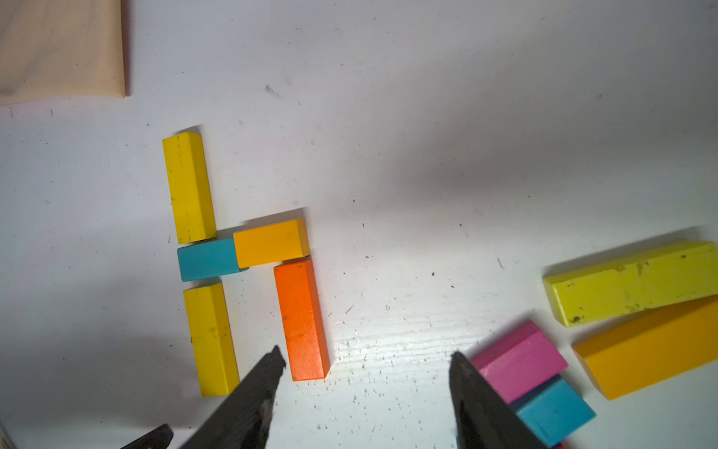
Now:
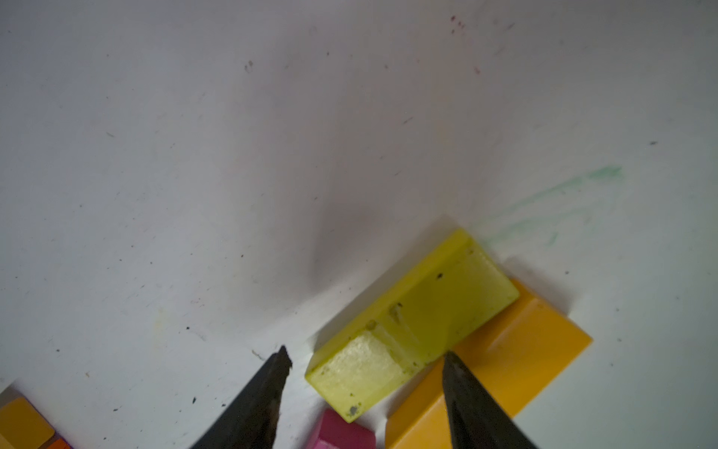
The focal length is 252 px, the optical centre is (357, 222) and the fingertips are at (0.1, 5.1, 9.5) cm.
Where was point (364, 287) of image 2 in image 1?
[603, 249]
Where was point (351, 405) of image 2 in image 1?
[576, 315]
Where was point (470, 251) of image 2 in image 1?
[711, 250]
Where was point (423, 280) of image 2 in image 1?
[669, 255]
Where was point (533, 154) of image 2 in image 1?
out of view
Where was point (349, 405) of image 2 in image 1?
[575, 314]
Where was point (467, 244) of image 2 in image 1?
[711, 245]
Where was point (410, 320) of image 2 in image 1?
[649, 276]
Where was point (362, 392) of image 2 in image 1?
[589, 309]
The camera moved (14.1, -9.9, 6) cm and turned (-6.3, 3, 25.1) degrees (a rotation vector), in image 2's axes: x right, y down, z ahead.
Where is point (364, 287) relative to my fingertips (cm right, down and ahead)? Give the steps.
Same point in image 1: (603, 249)
Lens distortion: small
Corrected for the turn = (603, 249) rotated by (6.3, -3, -25.1) degrees = (566, 121)
Shift in x = 566 − 364 = 202 px
Pixels from centre = 566 − 357 = 209 px
Depth = (focal length × move right − pixels from centre × move ahead) ÷ shift = (252 × 14.1 − 209 × 6) ÷ 202 = (3553.2 − 1254) ÷ 202 = 2299.2 ÷ 202 = 11.4 cm
Right of the camera ≈ 0.4 cm
Down from the camera ≈ 2.7 cm
From the fingertips = (right, down, depth) − fingertips = (0.4, 2.7, 11.4) − (0.1, 5.1, 9.5) = (0.3, -2.4, 1.9) cm
Would closing now pinch that exact spot? no
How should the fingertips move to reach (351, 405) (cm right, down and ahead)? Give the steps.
Same point in image 1: (576, 315)
Lens distortion: small
Corrected for the turn = (576, 315) rotated by (6.3, -3, -25.1) degrees = (563, 190)
Shift in y = 190 − 405 = -215 px
Pixels from centre = 190 − 222 = -32 px
Depth = (focal length × move down − pixels from centre × move ahead) ÷ shift = (252 × (-9.9) − (-32) × 6) ÷ (-215) = (-2494.8 − (-192)) ÷ (-215) = -2302.8 ÷ (-215) = 10.7 cm
Right of the camera ≈ -0.2 cm
Down from the camera ≈ 7.2 cm
From the fingertips = (right, down, depth) − fingertips = (-0.2, 7.2, 10.7) − (0.1, 5.1, 9.5) = (-0.3, 2.1, 1.2) cm
Would closing now pinch that exact spot? no
